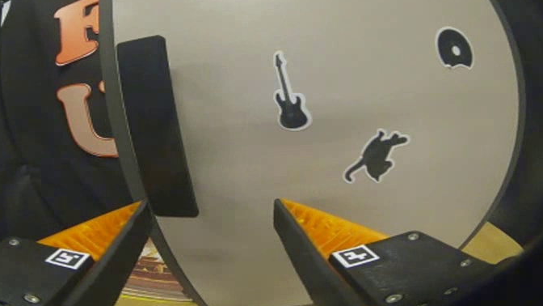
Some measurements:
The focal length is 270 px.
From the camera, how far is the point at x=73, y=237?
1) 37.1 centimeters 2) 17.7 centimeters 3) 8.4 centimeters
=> 3) 8.4 centimeters
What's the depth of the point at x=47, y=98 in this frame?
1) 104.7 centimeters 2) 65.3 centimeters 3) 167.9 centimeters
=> 2) 65.3 centimeters
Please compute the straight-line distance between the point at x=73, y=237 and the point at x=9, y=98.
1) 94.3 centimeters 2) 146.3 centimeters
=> 1) 94.3 centimeters
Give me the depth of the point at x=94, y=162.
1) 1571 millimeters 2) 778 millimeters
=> 2) 778 millimeters
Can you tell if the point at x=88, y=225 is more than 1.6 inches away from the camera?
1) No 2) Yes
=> 2) Yes
